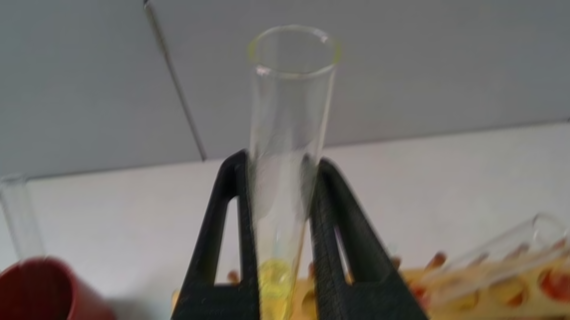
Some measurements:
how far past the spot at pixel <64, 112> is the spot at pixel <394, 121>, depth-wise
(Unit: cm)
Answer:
6.2
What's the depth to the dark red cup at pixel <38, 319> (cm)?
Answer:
30.4
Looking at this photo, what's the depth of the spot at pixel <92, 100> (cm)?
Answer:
35.7
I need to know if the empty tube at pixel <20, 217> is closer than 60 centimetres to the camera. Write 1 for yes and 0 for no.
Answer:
1
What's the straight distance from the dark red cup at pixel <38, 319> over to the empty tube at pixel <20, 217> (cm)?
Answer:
15.9
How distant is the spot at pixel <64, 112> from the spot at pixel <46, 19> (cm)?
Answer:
10.5
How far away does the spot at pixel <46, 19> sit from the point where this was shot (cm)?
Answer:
28.7
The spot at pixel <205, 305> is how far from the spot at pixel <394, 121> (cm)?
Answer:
38.1
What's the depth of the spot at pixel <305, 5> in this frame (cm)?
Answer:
30.7
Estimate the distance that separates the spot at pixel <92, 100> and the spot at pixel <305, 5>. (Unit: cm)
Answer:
21.7
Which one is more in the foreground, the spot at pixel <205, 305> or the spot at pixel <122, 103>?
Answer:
spot at pixel <205, 305>
